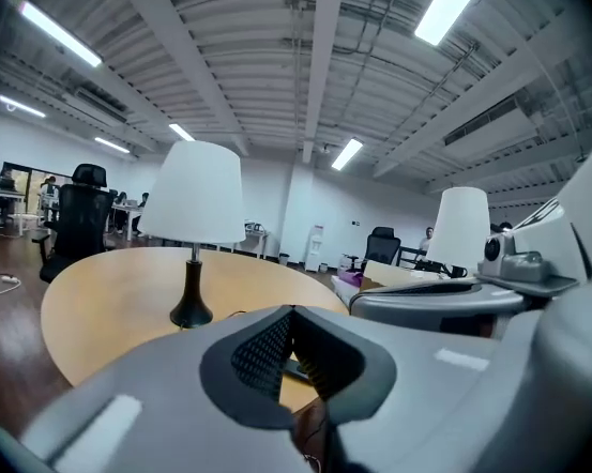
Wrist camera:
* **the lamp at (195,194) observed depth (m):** 0.2
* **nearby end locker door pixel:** not in frame
